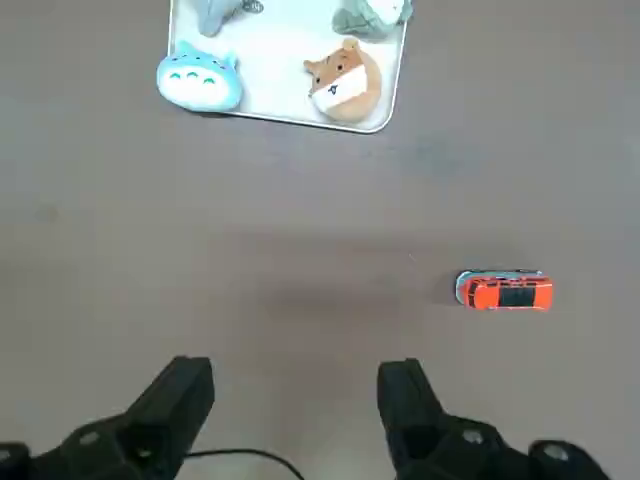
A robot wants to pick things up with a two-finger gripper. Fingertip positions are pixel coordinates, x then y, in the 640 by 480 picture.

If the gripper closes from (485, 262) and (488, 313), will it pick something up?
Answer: Yes

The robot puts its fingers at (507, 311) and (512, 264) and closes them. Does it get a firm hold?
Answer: Yes

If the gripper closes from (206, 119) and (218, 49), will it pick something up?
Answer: Yes

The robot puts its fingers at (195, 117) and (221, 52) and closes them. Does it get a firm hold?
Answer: Yes

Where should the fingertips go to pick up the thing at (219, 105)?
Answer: [[179, 110], [220, 51]]

